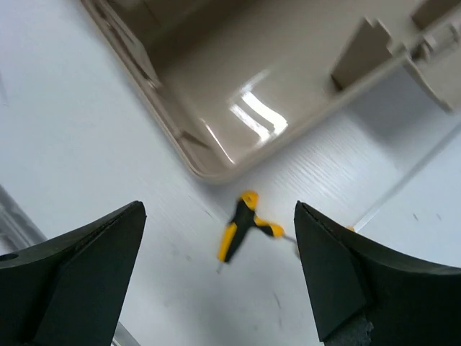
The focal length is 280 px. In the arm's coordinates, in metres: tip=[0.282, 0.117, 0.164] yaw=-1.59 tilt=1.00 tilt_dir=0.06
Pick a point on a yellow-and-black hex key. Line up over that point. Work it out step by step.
Yellow-and-black hex key: at (245, 219)
Where the gripper would land: (240, 208)
Error right in the picture ≈ 0.005 m
Error up in the picture ≈ -0.012 m
Picture right, in the arm's axes = (cos(yaw), sin(yaw)) = (cos(-1.59), sin(-1.59)) = (-0.019, -1.000)
Picture up, in the arm's axes = (-sin(yaw), cos(yaw)) = (1.000, -0.019)
Move = error right · picture right + error up · picture up = 0.005 · (-0.019, -1.000) + (-0.012) · (1.000, -0.019) = (-0.012, -0.005) m
Goal = tip + move = (0.282, 0.117) + (-0.012, -0.005) = (0.270, 0.112) m
Distance to move = √((-0.012)² + (-0.005)²) = 0.013 m
Lined up already (within 0.02 m)? 0.013 < 0.02, so yes
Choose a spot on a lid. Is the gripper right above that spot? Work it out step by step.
Lid: at (234, 76)
Where the gripper would land: (240, 208)
Error right in the picture ≈ -0.008 m
Error up in the picture ≈ 0.143 m
Picture right, in the arm's axes = (cos(yaw), sin(yaw)) = (cos(-1.59), sin(-1.59)) = (-0.019, -1.000)
Picture up, in the arm's axes = (-sin(yaw), cos(yaw)) = (1.000, -0.019)
Move = error right · picture right + error up · picture up = -0.008 · (-0.019, -1.000) + 0.143 · (1.000, -0.019) = (0.143, 0.005) m
Goal = tip + move = (0.282, 0.117) + (0.143, 0.005) = (0.425, 0.122) m
Distance to move = √(0.143² + 0.005²) = 0.143 m
Lined up (within 0.02 m)? 0.143 ≥ 0.02, so no
